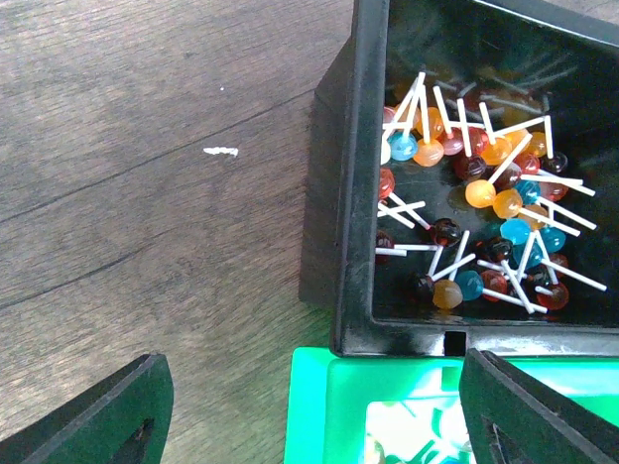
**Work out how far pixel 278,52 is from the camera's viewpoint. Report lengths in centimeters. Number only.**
18.7

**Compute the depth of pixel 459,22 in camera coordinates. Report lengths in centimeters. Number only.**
13.3

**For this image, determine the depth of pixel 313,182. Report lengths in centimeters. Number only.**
18.5

